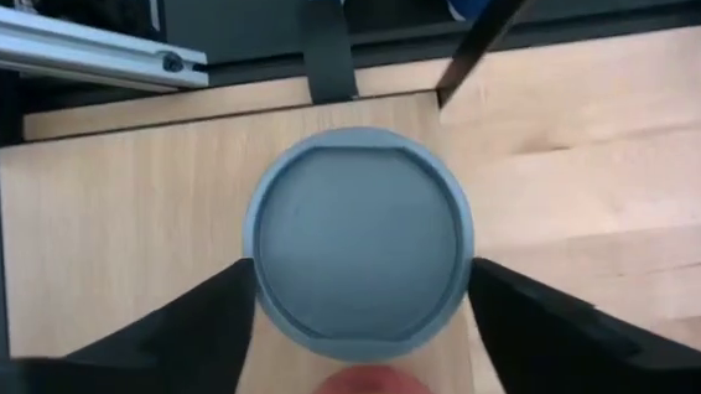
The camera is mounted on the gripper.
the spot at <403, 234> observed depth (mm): 109
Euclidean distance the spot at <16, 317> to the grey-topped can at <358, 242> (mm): 165
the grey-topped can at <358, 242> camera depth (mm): 109
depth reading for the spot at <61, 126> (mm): 217
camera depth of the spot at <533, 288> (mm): 87
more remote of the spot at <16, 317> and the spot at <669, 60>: spot at <669, 60>
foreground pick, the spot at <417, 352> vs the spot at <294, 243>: spot at <294, 243>
